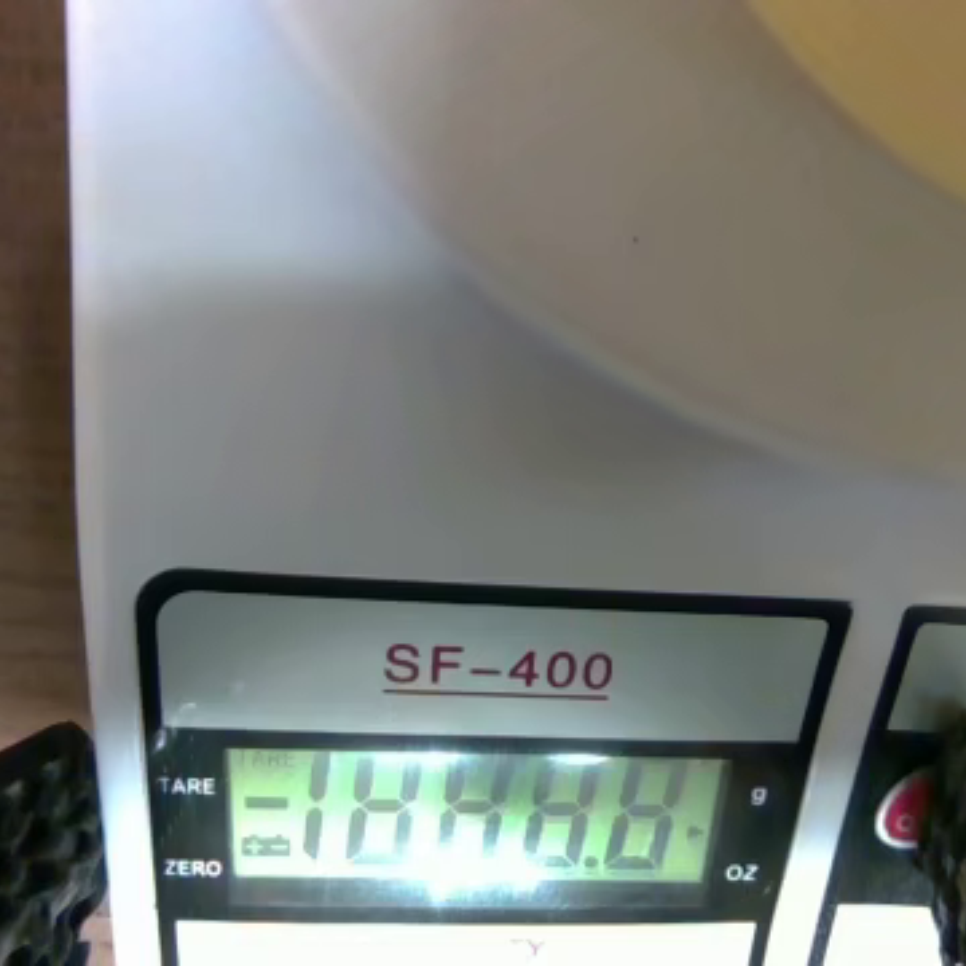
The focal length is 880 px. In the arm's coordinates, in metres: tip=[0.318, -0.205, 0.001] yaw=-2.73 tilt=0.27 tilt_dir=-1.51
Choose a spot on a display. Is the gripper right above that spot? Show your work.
Display: at (462, 819)
Going straight down, the gripper lands at: (524, 792)
Offset right in the picture ~ -0.007 m
Offset up in the picture ~ -0.001 m
Picture right, in the arm's axes = (cos(yaw), sin(yaw)) = (cos(-2.73), sin(-2.73)) = (-0.916, -0.400)
Picture up, in the arm's axes = (-sin(yaw), cos(yaw)) = (0.400, -0.916)
Move = offset right * picture right + offset up * picture up = -0.007 * (-0.916, -0.400) + (-0.001) * (0.400, -0.916) = (0.006, 0.004) m
Target = tip + move = (0.318, -0.205) + (0.006, 0.004) = (0.324, -0.201) m
Distance to move = sqrt(0.006**2 + 0.004**2) = 0.007 m
Lined up (within 0.02 m)? 0.007 < 0.02, so yes
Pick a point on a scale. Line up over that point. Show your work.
Scale: at (529, 648)
Going straight down, the gripper lands at: (524, 792)
Offset right in the picture ~ 0.000 m
Offset up in the picture ~ 0.020 m
Picture right, in the arm's axes = (cos(yaw), sin(yaw)) = (cos(-2.73), sin(-2.73)) = (-0.916, -0.400)
Picture up, in the arm's axes = (-sin(yaw), cos(yaw)) = (0.400, -0.916)
Move = offset right * picture right + offset up * picture up = 0.000 * (-0.916, -0.400) + 0.020 * (0.400, -0.916) = (0.008, -0.018) m
Target = tip + move = (0.318, -0.205) + (0.008, -0.018) = (0.326, -0.223) m
Distance to move = sqrt(0.008**2 + (-0.018)**2) = 0.01970 m
Lined up already (within 0.02 m)? 0.01970 < 0.02, so yes
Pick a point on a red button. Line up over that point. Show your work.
Red button: at (905, 806)
Going straight down, the gripper lands at: (524, 792)
Offset right in the picture ~ 0.042 m
Offset up in the picture ~ -0.002 m
Picture right, in the arm's axes = (cos(yaw), sin(yaw)) = (cos(-2.73), sin(-2.73)) = (-0.916, -0.400)
Picture up, in the arm's axes = (-sin(yaw), cos(yaw)) = (0.400, -0.916)
Move = offset right * picture right + offset up * picture up = 0.042 * (-0.916, -0.400) + (-0.002) * (0.400, -0.916) = (-0.039, -0.015) m
Target = tip + move = (0.318, -0.205) + (-0.039, -0.015) = (0.279, -0.220) m
Distance to move = sqrt((-0.039)**2 + (-0.015)**2) = 0.042 m
Lined up already (within 0.02 m)? 0.042 >= 0.02, so no
